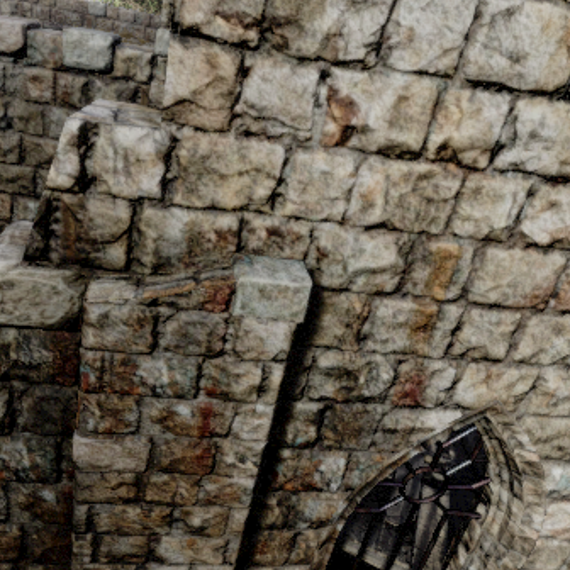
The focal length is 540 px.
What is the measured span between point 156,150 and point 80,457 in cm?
211

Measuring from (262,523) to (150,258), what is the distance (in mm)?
2662

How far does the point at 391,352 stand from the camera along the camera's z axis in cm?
405

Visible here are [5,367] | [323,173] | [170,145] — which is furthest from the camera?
[5,367]

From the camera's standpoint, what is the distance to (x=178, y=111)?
2961 millimetres

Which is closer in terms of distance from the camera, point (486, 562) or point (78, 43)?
point (486, 562)

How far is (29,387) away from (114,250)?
1.24 meters

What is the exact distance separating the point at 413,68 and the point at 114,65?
551cm

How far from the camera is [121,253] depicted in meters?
3.30

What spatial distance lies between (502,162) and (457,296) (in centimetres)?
96

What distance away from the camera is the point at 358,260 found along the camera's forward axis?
363 centimetres

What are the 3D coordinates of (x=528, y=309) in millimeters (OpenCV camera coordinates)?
(1721, 167, 4066)

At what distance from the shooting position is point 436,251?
370 centimetres

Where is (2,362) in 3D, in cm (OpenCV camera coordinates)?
(-192, 52, 353)

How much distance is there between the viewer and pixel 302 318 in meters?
3.36

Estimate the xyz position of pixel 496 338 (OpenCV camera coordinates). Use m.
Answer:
(1.53, 0.38, 4.15)

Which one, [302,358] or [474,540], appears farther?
[474,540]

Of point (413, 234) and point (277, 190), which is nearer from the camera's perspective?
point (277, 190)

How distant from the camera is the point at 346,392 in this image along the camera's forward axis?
13.7 feet

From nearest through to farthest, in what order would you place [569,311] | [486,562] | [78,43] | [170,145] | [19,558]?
[170,145] < [569,311] < [19,558] < [486,562] < [78,43]

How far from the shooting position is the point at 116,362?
3.29m

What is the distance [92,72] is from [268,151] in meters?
5.30

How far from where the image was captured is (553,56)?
3.19m
